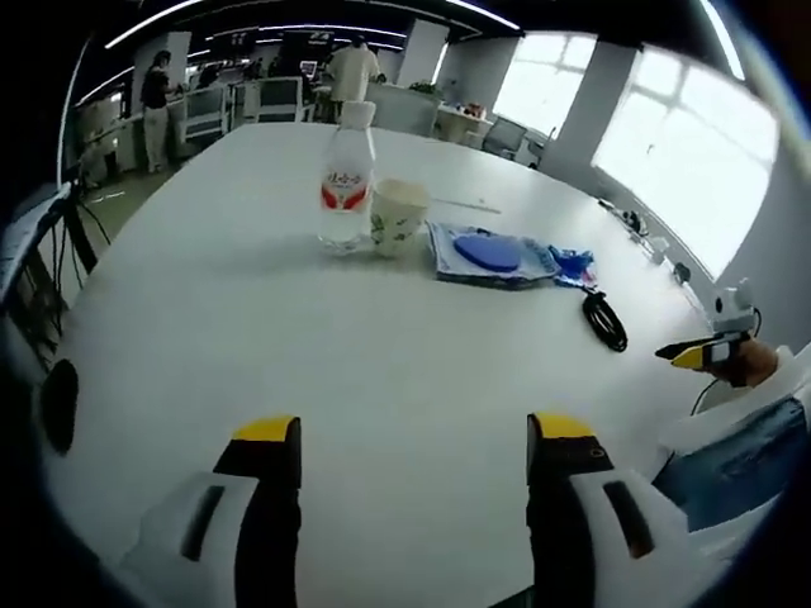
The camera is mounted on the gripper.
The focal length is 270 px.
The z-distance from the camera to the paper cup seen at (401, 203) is twenty-seven centimetres.
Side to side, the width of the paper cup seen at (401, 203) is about six centimetres.
